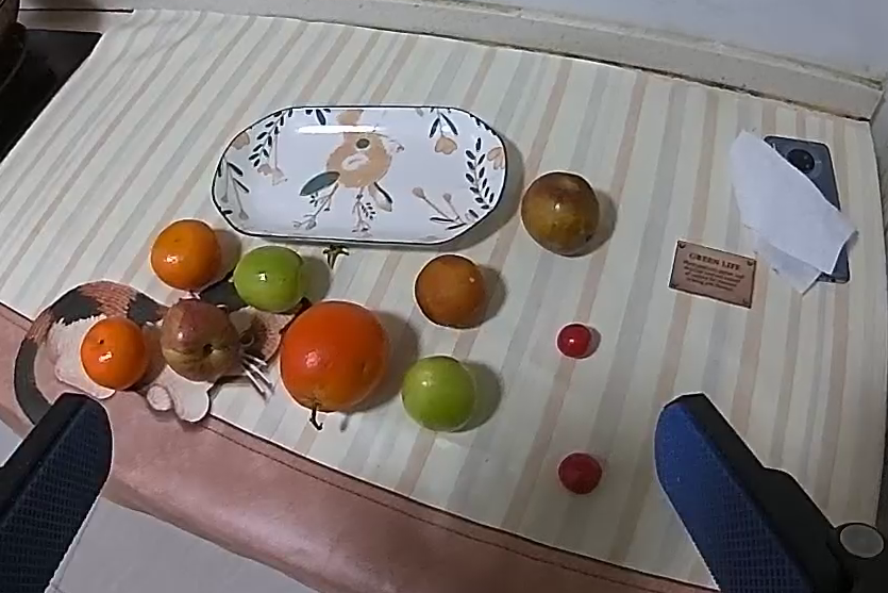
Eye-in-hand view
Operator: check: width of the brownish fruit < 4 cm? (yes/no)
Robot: no
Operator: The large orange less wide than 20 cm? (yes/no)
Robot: yes
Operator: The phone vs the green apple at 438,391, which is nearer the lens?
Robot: the green apple
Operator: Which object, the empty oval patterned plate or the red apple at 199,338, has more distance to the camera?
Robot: the empty oval patterned plate
